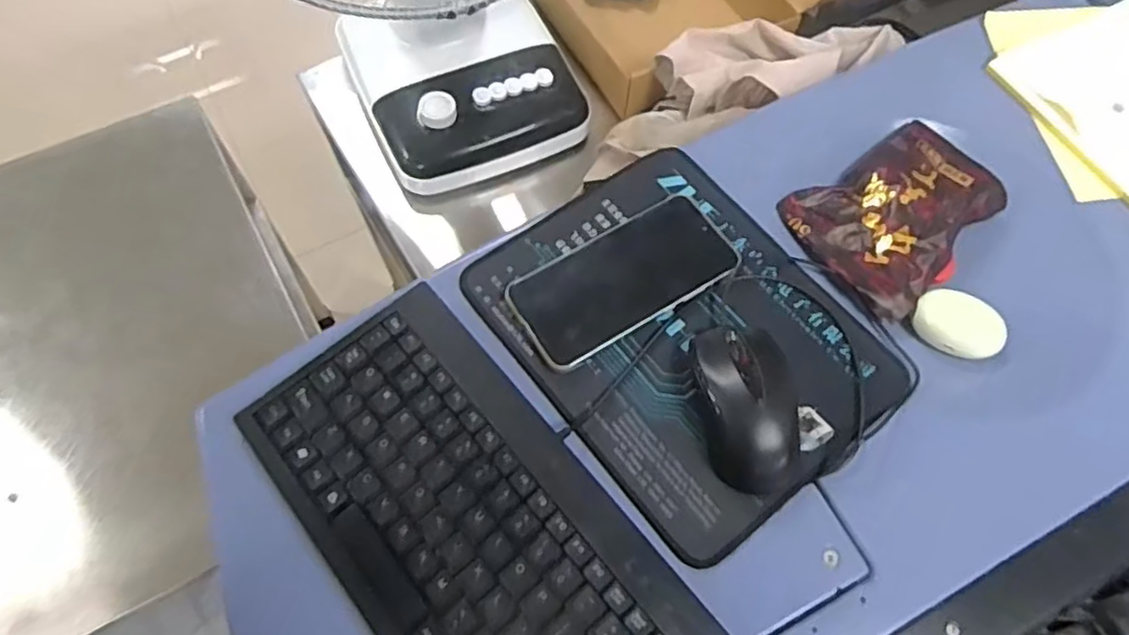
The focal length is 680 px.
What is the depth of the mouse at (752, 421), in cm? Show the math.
Edges: (734, 327), (766, 494)
Actual span across the line of sight ≈ 10.9 cm
Span in pixels = sqrt((766 - 734)^2 + (494 - 327)^2) = 170 px
Distance from the camera = focal length * actual span / span in pixels = 680 * 10.9 / 170 = 43.6 cm
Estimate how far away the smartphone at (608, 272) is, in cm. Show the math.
Edges: (526, 335), (713, 223)
Actual span across the line of sight ≈ 15.3 cm
Span in pixels = sqrt((713 - 526)^2 + (335 - 223)^2) = 218 px
Distance from the camera = focal length * actual span / span in pixels = 680 * 15.3 / 218 = 47.7 cm
